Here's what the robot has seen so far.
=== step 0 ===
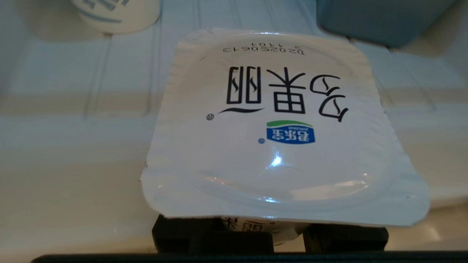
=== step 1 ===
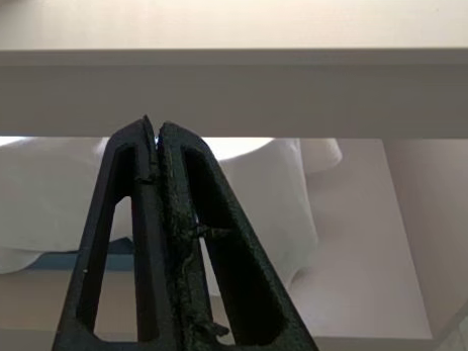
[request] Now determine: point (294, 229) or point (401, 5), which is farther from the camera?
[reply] point (294, 229)
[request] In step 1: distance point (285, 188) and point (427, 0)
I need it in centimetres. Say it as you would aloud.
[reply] thirty-four centimetres
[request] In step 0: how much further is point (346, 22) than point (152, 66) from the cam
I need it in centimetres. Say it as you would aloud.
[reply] three centimetres
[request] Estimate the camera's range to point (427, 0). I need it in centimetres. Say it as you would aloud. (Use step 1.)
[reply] forty-eight centimetres
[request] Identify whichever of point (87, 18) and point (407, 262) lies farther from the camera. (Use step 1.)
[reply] point (407, 262)
